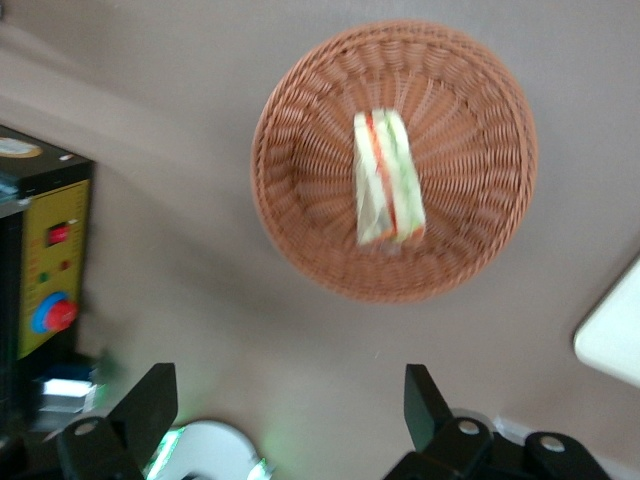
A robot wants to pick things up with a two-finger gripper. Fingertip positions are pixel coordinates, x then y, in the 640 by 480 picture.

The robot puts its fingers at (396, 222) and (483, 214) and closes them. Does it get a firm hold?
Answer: No

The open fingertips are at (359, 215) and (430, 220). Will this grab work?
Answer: Yes

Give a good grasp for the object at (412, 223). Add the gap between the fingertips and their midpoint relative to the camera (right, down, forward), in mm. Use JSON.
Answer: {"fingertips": [[348, 199], [444, 202]], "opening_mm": 89, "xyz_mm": [69, -42, 364]}

